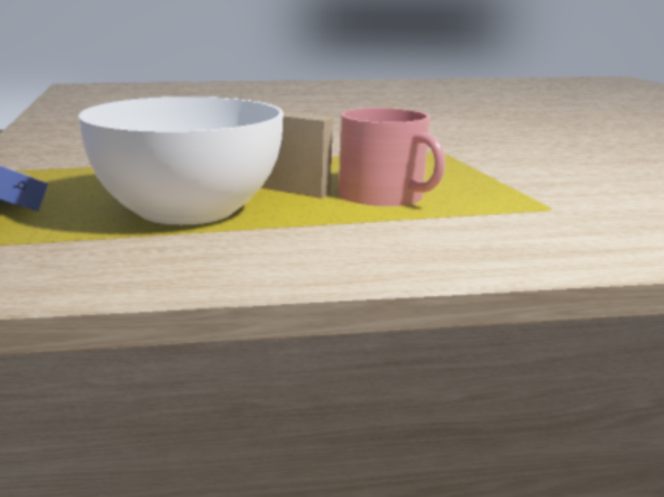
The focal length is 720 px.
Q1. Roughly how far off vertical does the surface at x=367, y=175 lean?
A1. 0 deg

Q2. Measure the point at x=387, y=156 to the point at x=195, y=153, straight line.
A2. 0.197 meters

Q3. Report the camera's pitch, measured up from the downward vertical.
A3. 70 deg

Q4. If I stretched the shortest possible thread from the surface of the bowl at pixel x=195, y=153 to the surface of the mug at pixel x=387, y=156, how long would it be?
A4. 0.066 meters

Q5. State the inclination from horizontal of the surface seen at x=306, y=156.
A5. 90 deg

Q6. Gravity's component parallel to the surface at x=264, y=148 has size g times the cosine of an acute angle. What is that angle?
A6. 8 deg

